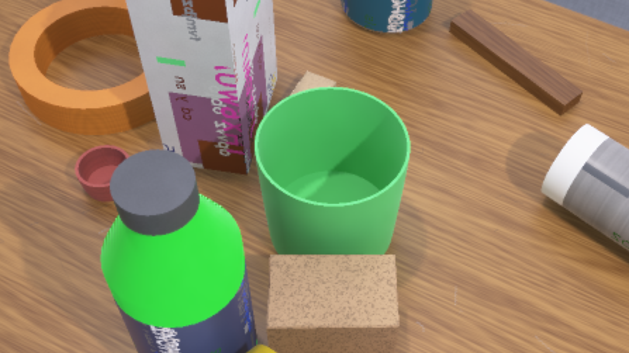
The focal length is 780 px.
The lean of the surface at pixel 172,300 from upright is 27 deg.
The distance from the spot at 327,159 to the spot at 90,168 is 139mm.
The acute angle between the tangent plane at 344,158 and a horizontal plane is 87 deg.
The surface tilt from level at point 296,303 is 0 deg.
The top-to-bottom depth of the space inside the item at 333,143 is 67mm.
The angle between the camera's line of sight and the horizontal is 52 deg.
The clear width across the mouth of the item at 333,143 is 75mm.
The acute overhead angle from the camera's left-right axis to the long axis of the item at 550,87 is 50 deg.
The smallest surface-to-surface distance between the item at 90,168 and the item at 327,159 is 82mm.
